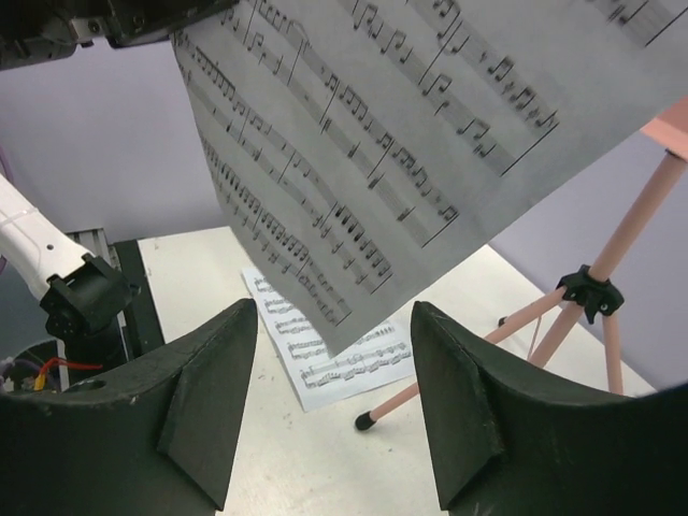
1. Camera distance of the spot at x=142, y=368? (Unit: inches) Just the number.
3.4
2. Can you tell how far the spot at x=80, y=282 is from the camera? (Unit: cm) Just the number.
47.9
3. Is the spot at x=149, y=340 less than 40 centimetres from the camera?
No.
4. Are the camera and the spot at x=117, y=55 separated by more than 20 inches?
Yes.
